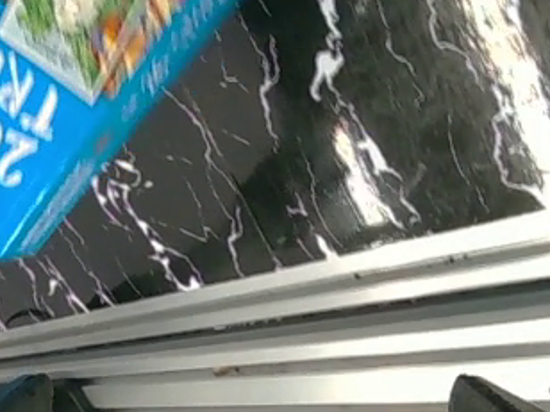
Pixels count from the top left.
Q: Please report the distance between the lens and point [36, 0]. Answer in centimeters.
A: 22.3 cm or so.
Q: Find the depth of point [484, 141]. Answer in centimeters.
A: 25.4 cm, roughly.
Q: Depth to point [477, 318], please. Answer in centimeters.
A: The depth is 29.2 cm.
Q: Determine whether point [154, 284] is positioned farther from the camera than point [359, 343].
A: yep
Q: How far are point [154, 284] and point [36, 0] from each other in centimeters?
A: Around 22.1 cm.
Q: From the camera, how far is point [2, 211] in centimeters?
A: About 21.6 cm from the camera.
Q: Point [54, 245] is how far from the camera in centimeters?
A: The camera is 46.1 cm from point [54, 245].
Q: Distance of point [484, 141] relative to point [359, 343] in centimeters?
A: Just about 12.5 cm.
